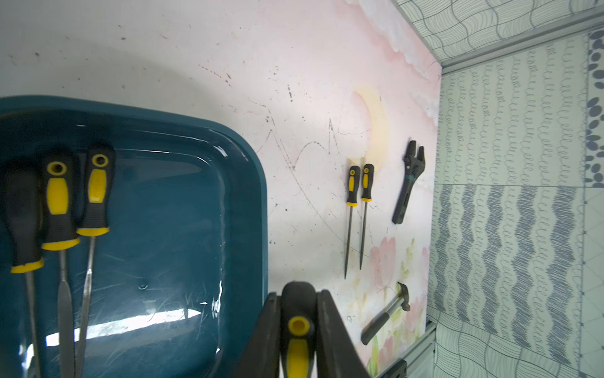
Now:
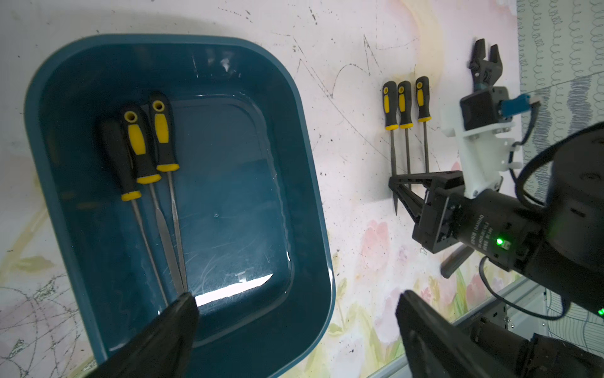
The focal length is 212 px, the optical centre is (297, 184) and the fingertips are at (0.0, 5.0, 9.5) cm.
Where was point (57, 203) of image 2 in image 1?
out of view
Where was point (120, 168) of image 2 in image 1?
[20, 231]
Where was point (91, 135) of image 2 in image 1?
out of view
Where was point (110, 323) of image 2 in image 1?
out of view
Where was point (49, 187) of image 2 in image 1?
out of view
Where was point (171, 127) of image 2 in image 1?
[110, 184]
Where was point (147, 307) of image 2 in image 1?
out of view
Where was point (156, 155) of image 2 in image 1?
[79, 213]
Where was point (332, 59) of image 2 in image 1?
[299, 134]
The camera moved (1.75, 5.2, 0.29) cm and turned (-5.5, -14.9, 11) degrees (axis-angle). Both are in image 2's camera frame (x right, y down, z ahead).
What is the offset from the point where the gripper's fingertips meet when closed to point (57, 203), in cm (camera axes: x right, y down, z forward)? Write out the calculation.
Match in image 1: out of view, so can't triangulate
Depth ≈ 11.7 cm
Right of the camera = (x - centre x) · depth / focal length = (57 - 297) · 11.7 / 212 = -13.2 cm
Down from the camera = (y - centre y) · depth / focal length = (203 - 184) · 11.7 / 212 = 1.0 cm
From the fingertips = (right, down, depth) - fingertips = (-13.2, 1.0, 11.7) - (0.0, 5.0, 9.5) = (-13.2, -4.0, 2.2) cm
Would closing now pinch that exact spot? no
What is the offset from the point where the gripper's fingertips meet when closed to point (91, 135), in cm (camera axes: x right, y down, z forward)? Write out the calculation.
Match in image 1: out of view, so can't triangulate
Depth ≈ 16.2 cm
Right of the camera ≈ -15.8 cm
Down from the camera ≈ -3.5 cm
From the fingertips = (right, down, depth) - fingertips = (-15.8, -3.5, 16.2) - (0.0, 5.0, 9.5) = (-15.8, -8.5, 6.7) cm
Would closing now pinch that exact spot? no
